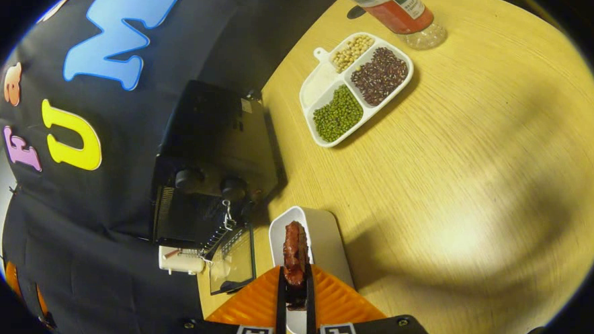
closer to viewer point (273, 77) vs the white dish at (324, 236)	the white dish at (324, 236)
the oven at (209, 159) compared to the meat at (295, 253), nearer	the meat
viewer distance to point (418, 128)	167 millimeters
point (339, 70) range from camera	253 millimeters
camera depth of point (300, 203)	285 millimeters
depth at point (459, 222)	119 millimeters
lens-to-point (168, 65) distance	412 millimeters
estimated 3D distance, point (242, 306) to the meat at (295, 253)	48 millimeters
